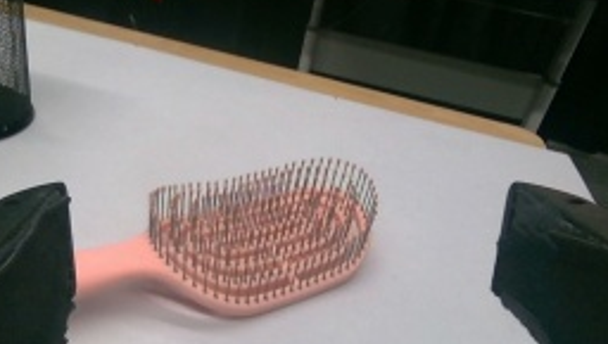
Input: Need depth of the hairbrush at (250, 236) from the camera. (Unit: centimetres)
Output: 25.9 cm
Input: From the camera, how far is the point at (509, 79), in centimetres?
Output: 174.7 cm
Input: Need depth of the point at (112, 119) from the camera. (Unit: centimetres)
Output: 35.3 cm
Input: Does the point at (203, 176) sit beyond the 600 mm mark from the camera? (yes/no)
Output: no
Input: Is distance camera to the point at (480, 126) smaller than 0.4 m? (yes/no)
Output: no
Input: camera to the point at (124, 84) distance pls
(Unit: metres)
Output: 0.408 m
